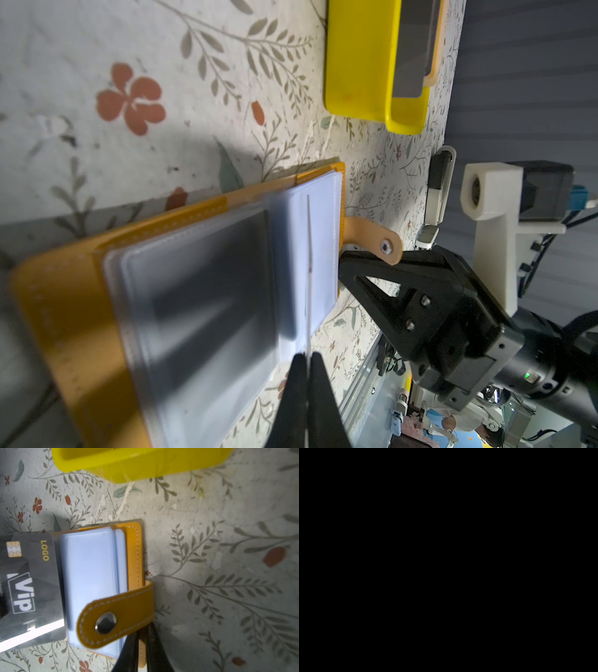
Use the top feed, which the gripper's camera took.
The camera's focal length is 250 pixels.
Prompt: How far from the camera would you say the yellow tray at pixel (x=359, y=57) is in mm?
Response: 123 millimeters

Prompt: what is distance of pixel (x=443, y=274) to the camera
Measure in mm.
Response: 166 millimeters

Prompt: Please tell me whether pixel (x=441, y=210) or pixel (x=416, y=314) is farther from the camera.
Response: Pixel (x=441, y=210)

Prompt: Is the camera closer to pixel (x=549, y=33) than to pixel (x=215, y=315)? Yes or no?
Response: No

Prompt: How far back from the lens is pixel (x=522, y=78) in mm?
Response: 509 millimeters

Prompt: Along the viewing direction, how far away is pixel (x=567, y=158) in mm?
Response: 496 millimeters

Prompt: how far the yellow tray at pixel (x=359, y=57) from pixel (x=441, y=210)
Measure in mm.
Response: 494 millimeters

